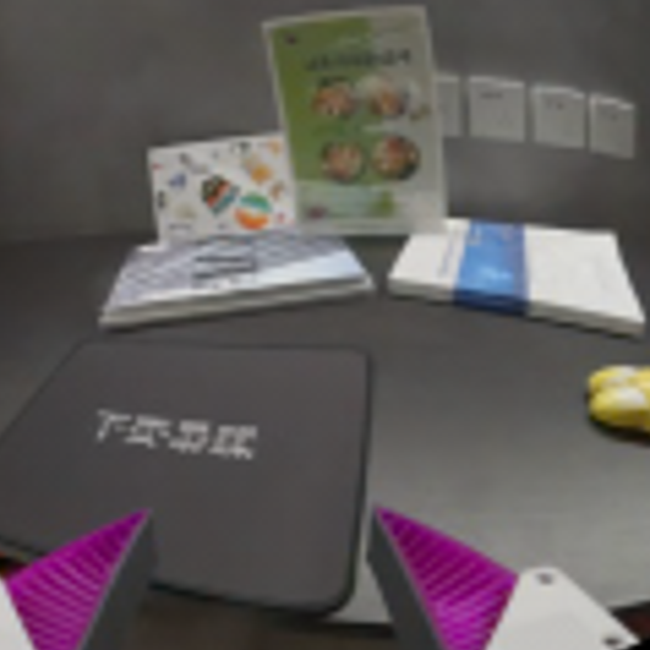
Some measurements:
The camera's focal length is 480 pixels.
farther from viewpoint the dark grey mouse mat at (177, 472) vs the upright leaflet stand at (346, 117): the upright leaflet stand
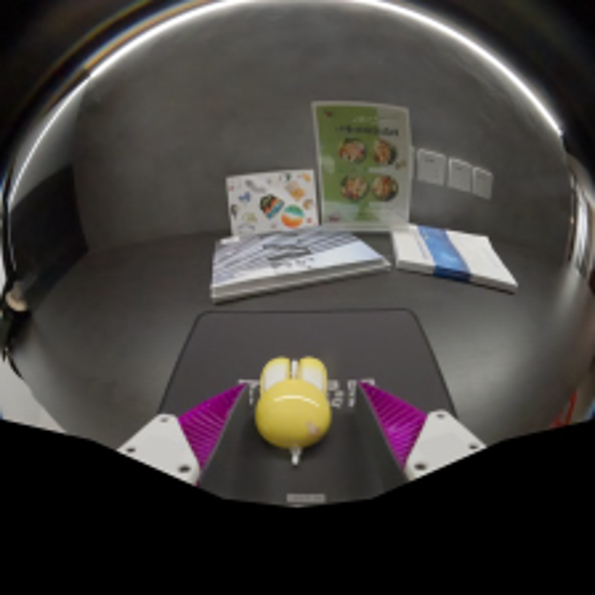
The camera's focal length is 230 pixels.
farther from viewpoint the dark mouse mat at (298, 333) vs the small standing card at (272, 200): the small standing card
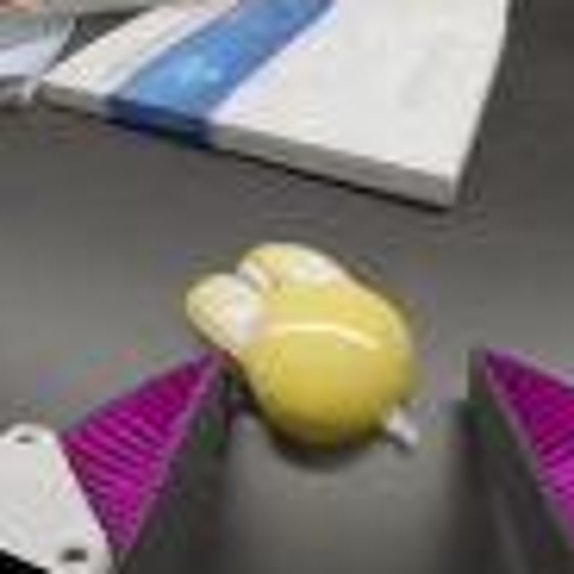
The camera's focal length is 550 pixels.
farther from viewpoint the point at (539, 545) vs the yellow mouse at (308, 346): the yellow mouse at (308, 346)
